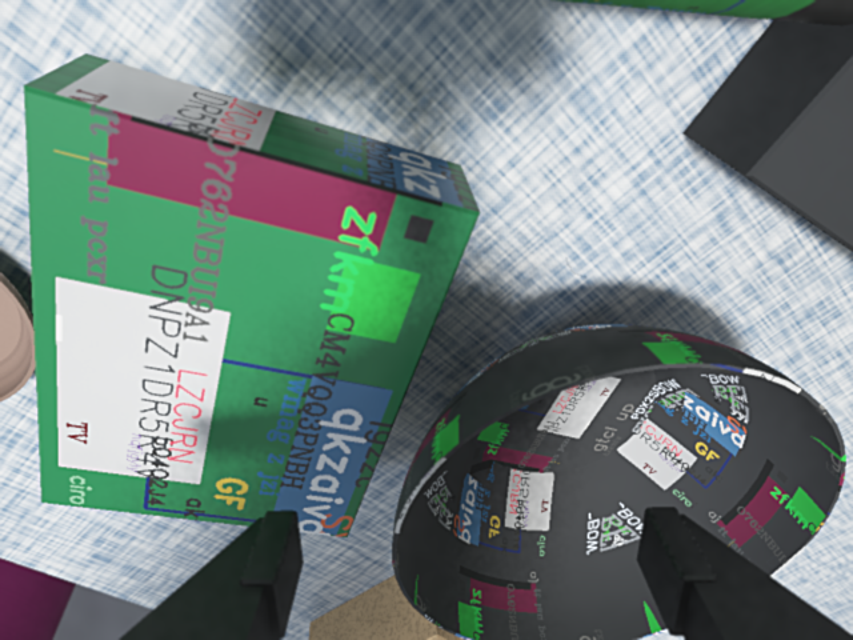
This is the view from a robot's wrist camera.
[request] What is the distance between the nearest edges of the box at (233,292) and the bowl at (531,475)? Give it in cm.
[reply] 1 cm
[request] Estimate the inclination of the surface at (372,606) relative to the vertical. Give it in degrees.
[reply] 0°
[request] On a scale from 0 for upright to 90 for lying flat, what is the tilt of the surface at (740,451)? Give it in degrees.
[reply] 29°
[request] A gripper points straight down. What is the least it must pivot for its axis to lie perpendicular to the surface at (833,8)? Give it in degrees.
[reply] 63°
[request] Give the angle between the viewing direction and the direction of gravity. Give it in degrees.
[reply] 35°
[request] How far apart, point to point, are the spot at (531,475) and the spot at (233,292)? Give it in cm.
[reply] 14 cm
